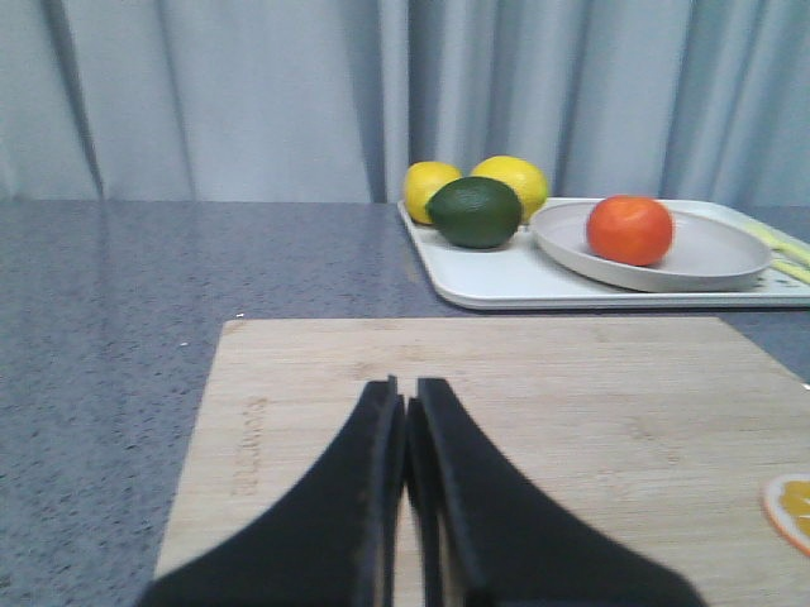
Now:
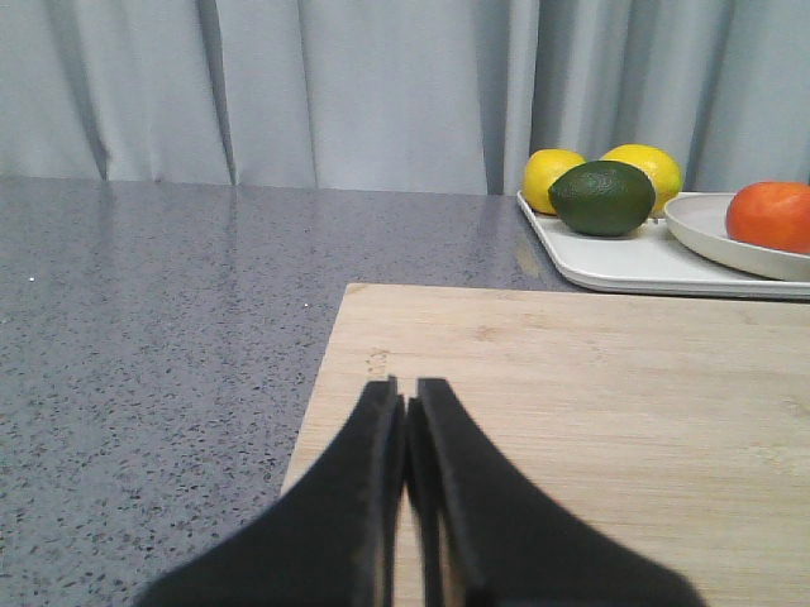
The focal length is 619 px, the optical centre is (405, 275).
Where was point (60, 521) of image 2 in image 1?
out of view
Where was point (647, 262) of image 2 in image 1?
[517, 275]
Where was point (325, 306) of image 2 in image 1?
[204, 344]
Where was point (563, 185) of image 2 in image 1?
[439, 201]
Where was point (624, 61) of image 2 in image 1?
[495, 71]
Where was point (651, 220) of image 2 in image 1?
[522, 228]
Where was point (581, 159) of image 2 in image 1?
[455, 174]
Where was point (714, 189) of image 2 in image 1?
[580, 191]
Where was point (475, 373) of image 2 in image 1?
hidden
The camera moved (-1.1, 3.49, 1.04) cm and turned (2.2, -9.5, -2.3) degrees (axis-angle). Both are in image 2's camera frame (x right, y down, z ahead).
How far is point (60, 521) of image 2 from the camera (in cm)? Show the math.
Match in image 1: out of view, so can't triangulate
Depth by eye ≈ 21.8 cm
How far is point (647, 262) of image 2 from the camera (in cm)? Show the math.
Match in image 1: (517, 275)
Lens distortion: small
Corrected for the turn = (517, 275) rotated by (-2.2, 9.5, 2.3) degrees = (627, 306)
Shift in y = 306 - 262 = 44 px
Pixels from centre = 306 - 275 = 31 px
Depth = (focal length · move down - pixels from centre · move ahead) / shift = (619 · 3.49 - 31 · 1.04) / 44 = (2160.31 - 32.24) / 44 = 2128.07 / 44 = 48.4 cm
